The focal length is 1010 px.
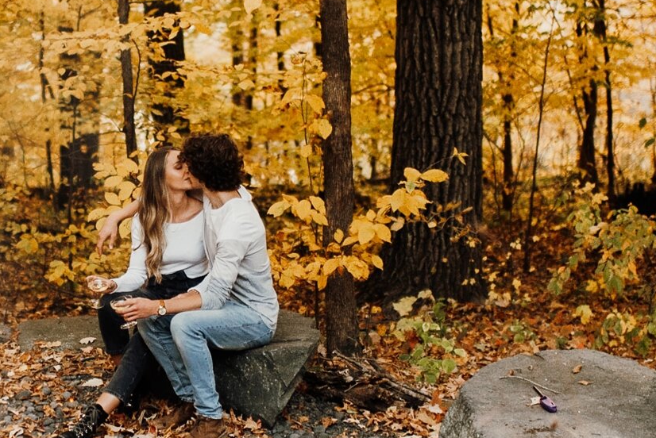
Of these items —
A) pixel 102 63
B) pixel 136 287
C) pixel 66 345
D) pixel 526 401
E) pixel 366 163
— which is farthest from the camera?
pixel 366 163

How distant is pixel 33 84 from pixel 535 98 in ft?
17.6

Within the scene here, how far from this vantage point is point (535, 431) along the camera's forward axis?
4305mm

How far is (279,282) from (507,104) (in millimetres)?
5564

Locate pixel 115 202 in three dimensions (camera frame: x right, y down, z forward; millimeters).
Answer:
(-1396, -108, 6530)

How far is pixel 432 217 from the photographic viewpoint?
24.8 ft

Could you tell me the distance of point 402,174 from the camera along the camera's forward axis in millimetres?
7797

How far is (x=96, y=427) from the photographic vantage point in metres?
5.38

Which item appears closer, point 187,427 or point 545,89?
point 187,427

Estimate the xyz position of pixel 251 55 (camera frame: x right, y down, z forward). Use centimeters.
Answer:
(-116, -241, 1506)

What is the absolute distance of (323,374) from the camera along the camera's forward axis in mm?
5878

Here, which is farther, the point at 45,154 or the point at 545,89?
the point at 45,154

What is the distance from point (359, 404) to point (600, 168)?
31.5ft

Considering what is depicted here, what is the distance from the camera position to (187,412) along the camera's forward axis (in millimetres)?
5545

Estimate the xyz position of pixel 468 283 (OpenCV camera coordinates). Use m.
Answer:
(1.06, 0.50, 8.01)

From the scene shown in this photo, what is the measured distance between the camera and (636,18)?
11.6 meters

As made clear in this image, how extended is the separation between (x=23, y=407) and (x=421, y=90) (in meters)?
3.72

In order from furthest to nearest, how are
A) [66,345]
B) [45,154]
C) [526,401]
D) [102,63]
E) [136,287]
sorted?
[45,154] > [102,63] > [66,345] > [136,287] > [526,401]

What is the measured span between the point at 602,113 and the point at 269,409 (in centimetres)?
1121

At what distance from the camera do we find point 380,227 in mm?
5608

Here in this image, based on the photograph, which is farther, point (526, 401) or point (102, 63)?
point (102, 63)

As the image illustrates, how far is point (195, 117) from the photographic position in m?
8.79

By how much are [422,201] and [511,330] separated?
2137 millimetres
